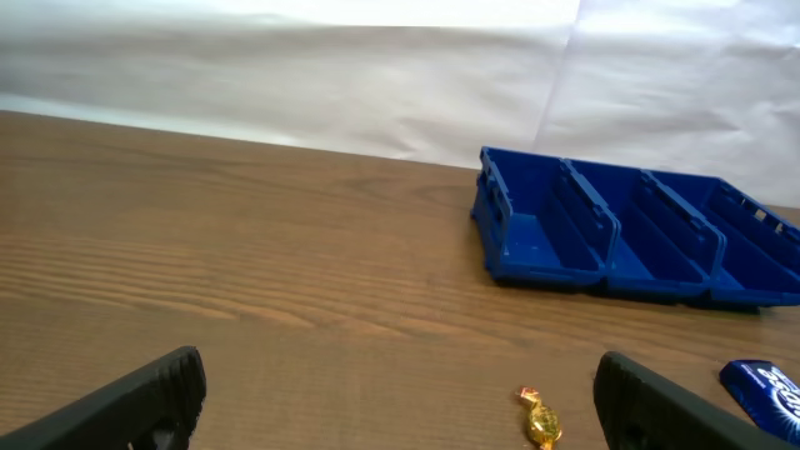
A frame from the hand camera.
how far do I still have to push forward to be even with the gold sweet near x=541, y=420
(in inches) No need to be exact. Roughly 4 in ahead of the tips.
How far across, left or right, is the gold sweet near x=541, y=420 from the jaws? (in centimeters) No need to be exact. 9 cm to the right.
